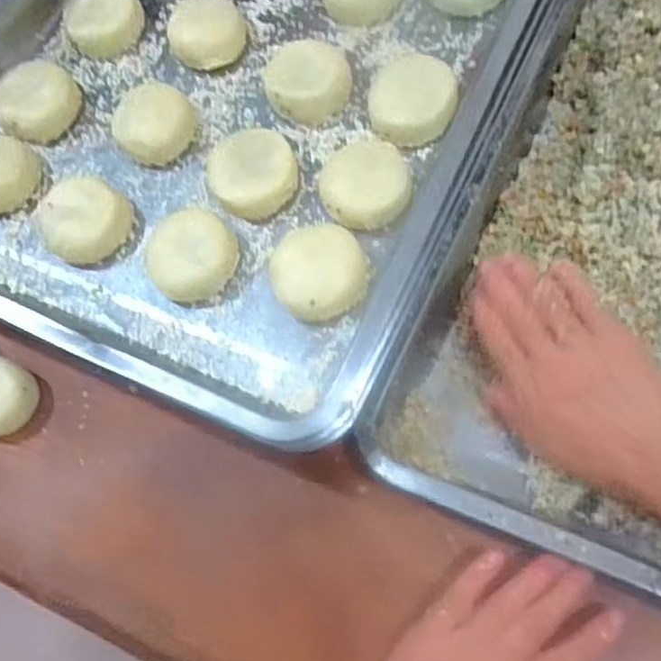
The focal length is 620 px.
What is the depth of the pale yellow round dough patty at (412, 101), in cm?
42.4
